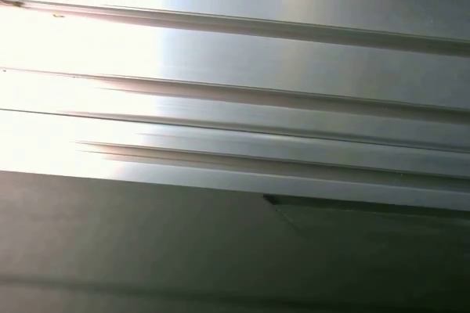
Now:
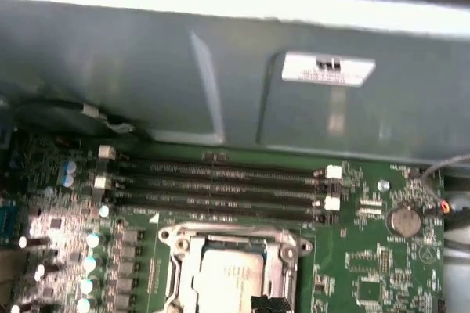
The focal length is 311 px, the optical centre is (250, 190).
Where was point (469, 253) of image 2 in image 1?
out of view
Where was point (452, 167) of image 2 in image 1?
out of view
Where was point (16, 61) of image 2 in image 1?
out of view
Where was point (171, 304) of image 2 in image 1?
out of view
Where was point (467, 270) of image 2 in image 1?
out of view
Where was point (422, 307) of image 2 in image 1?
out of view
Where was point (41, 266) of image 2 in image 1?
out of view
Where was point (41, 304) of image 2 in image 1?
out of view
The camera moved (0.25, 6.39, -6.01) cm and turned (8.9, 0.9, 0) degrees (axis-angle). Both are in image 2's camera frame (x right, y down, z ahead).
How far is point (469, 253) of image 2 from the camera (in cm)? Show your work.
In image 1: out of view, so can't triangulate
Estimated depth ≈ 22.6 cm
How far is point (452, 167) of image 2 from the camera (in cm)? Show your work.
In image 1: out of view, so can't triangulate
Estimated depth ≈ 21.7 cm
